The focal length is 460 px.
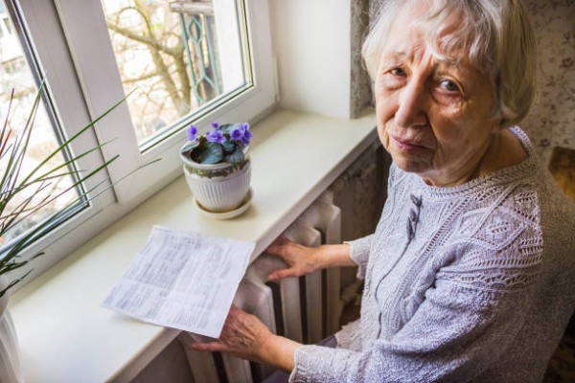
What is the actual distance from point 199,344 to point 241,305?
127 millimetres

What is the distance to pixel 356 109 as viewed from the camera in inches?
56.4

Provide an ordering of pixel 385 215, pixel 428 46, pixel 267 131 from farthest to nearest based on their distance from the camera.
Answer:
pixel 267 131 > pixel 385 215 > pixel 428 46

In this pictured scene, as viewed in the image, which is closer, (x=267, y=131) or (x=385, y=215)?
(x=385, y=215)

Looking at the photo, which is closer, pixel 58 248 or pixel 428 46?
pixel 428 46

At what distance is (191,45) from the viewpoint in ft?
4.03

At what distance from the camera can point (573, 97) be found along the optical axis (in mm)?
1464

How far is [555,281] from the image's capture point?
830 mm

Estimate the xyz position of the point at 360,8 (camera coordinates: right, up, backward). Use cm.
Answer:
(20, 49, -125)

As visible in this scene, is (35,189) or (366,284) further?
(366,284)

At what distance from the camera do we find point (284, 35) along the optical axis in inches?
54.6

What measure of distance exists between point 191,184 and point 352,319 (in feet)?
3.39

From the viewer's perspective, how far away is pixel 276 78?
145cm

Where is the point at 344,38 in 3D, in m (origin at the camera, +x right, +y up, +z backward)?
(0.16, 0.42, -1.28)

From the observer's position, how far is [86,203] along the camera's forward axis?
987 millimetres

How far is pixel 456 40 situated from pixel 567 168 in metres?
1.01

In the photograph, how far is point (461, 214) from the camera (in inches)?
32.5

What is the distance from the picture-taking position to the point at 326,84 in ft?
4.61

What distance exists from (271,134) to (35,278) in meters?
0.73

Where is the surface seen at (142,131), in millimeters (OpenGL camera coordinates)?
(-348, 143, -1111)

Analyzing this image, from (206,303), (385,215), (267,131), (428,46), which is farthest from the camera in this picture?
(267,131)

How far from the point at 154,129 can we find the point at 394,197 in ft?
1.97

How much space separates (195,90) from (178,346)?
66 cm
